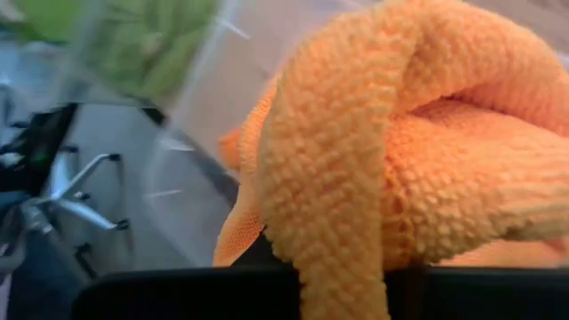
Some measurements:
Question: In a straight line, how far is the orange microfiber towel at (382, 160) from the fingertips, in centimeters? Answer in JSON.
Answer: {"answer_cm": 5.3}

